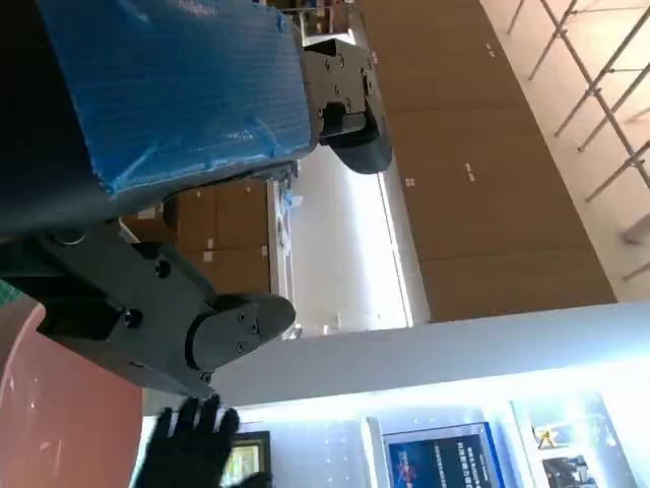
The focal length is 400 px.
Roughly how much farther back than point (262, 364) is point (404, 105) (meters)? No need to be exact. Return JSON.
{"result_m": 1.3}
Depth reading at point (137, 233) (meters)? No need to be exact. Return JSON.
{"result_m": 1.8}
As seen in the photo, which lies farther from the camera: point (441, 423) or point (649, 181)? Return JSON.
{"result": "point (649, 181)"}
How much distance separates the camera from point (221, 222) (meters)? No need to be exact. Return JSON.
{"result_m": 2.0}
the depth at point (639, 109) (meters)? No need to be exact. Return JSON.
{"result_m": 2.5}
